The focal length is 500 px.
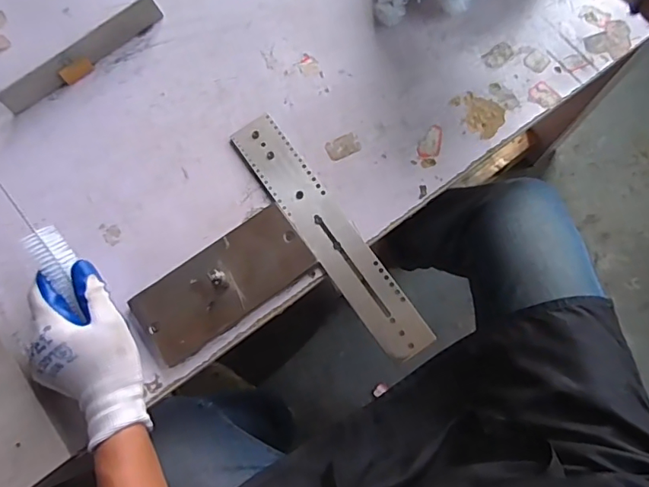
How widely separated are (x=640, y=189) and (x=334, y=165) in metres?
1.015

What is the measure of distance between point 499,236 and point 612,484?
0.278 meters

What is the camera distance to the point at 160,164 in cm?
55.6

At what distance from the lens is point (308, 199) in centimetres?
52.9

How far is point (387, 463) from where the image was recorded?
0.575 metres

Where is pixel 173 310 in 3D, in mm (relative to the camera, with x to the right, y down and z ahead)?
(-151, 66, 508)

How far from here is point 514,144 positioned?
1.144m

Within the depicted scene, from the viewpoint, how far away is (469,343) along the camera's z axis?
1.921 ft

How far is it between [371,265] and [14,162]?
407mm

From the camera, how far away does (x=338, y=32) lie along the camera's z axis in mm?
576

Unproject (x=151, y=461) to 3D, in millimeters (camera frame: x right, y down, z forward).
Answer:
(-154, 194, 454)

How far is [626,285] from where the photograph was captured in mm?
1173

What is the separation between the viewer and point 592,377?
1.683 feet

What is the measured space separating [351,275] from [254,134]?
187 millimetres

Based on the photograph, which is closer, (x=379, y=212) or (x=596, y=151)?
(x=379, y=212)

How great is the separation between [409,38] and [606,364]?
41.4 cm

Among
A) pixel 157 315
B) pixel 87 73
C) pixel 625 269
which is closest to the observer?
pixel 157 315

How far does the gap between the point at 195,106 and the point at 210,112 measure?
0.020m

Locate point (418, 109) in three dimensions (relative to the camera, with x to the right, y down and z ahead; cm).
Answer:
(10.4, -14.8, 55.4)

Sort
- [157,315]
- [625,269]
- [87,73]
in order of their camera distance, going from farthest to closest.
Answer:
[625,269], [87,73], [157,315]

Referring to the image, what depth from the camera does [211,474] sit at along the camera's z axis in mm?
536

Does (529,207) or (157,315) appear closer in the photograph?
(157,315)

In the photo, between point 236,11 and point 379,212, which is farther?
point 236,11
